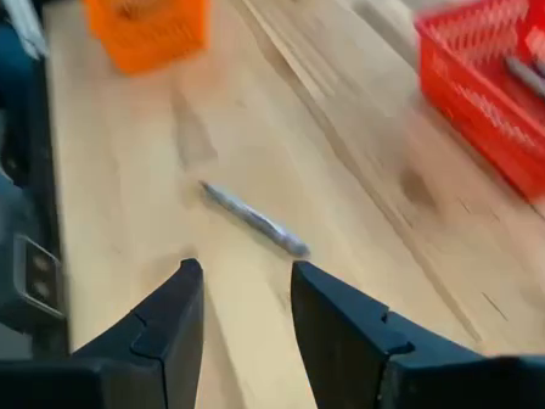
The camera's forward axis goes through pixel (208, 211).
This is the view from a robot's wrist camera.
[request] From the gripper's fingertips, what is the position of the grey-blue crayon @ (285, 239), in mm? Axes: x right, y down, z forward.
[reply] (35, 0, 149)
